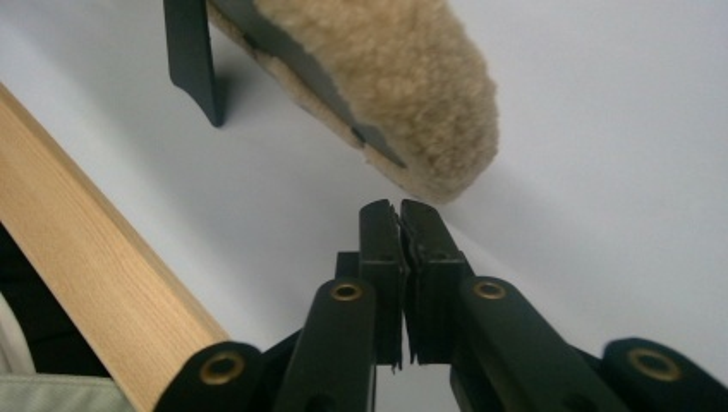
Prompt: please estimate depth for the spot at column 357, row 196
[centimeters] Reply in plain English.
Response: The spot at column 357, row 196 lies at roughly 18.5cm from the camera.

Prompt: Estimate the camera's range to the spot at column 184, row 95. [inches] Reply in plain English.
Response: Seen from the camera, the spot at column 184, row 95 lies at a depth of 8.6in.

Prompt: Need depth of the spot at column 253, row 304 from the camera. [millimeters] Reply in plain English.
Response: Measured from the camera, the spot at column 253, row 304 is 166mm away.

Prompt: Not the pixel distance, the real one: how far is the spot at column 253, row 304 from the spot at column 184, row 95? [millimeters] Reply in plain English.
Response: The 3D distance between the spot at column 253, row 304 and the spot at column 184, row 95 comes to 133mm.

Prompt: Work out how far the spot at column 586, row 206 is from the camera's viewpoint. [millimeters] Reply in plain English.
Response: The distance from the camera to the spot at column 586, row 206 is 177mm.

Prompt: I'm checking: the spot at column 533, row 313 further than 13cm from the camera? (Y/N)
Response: N.

